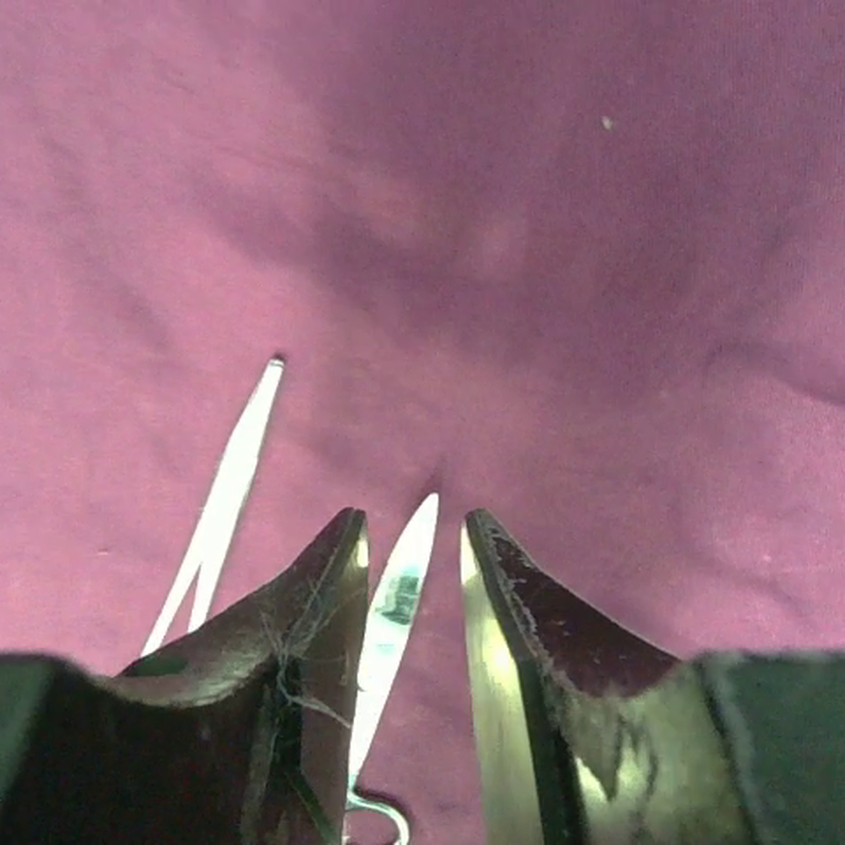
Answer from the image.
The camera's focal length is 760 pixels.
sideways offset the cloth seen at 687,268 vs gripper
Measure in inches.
right 2.3
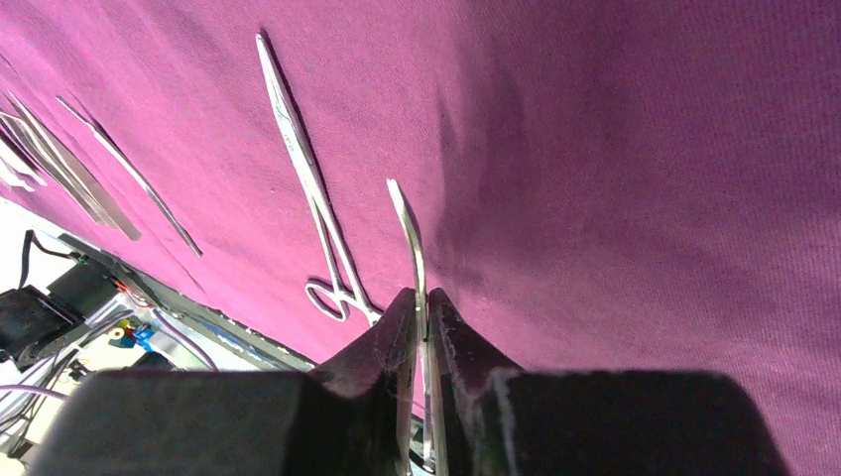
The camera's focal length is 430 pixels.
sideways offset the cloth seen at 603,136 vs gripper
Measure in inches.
right 1.5
